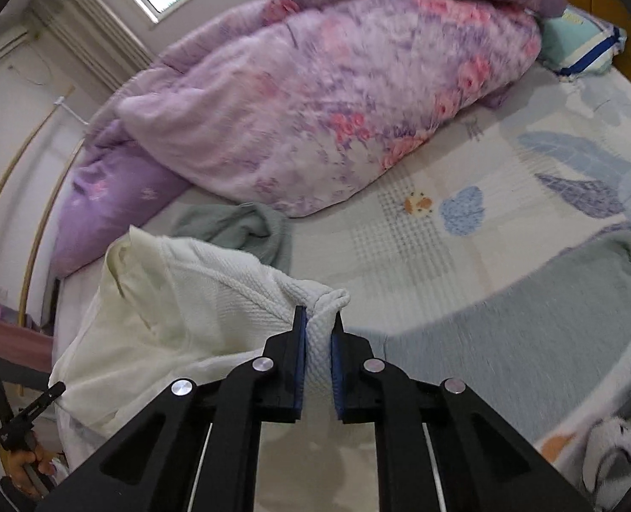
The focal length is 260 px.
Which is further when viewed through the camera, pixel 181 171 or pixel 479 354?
pixel 181 171

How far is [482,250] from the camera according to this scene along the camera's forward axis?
0.850ft

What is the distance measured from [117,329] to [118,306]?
1.06 inches

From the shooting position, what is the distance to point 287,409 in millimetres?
68

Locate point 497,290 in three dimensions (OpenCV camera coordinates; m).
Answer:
(0.199, 0.039, 0.236)

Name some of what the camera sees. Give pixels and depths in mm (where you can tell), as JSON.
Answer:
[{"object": "garment", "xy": [195, 296], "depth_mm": 194}, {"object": "pillow", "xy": [578, 41]}, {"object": "pink floral quilt", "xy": [335, 96], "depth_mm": 286}, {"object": "grey-green cloth", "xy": [238, 228], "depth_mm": 367}]

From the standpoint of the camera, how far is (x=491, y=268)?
0.25 metres

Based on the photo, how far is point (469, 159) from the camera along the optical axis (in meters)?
0.30

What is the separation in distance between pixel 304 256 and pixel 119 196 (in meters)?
0.51

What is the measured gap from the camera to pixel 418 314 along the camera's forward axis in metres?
0.26

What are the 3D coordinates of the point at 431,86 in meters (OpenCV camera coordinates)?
(0.140, -0.203, 0.245)

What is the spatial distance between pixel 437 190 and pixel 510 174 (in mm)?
115

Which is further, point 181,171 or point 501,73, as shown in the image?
point 181,171

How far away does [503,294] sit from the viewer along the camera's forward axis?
0.757 ft

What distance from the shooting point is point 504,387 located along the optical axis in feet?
0.63

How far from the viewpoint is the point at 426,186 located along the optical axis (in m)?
0.31

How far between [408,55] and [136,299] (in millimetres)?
424

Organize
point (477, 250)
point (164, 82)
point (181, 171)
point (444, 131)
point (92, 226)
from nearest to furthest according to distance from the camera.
point (477, 250) → point (444, 131) → point (181, 171) → point (92, 226) → point (164, 82)
